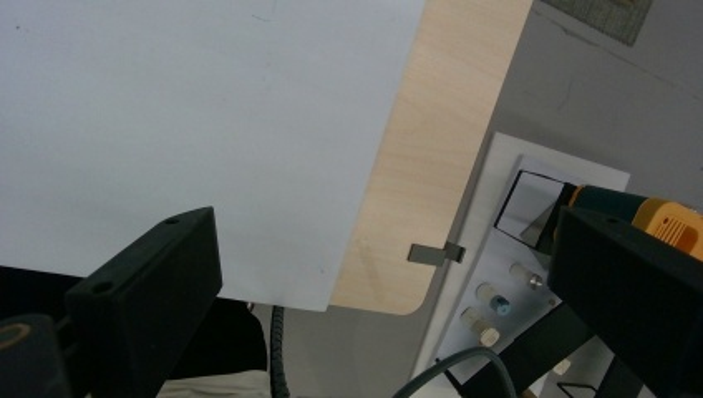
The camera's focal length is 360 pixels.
Measured from the camera, the spot at (292, 150) is 0.351 m away.
Seen from the camera, the spot at (496, 50) lies at a depth of 0.398 m.
The estimated depth of the spot at (95, 65) from the camera is 0.295 m.
The estimated distance from the spot at (383, 370) to the spot at (340, 315) is 0.321 m.
Between the spot at (98, 68) and the spot at (383, 370), the one closer to the camera is the spot at (98, 68).
From the spot at (639, 38) to the spot at (292, 150) it is 1.643 m.
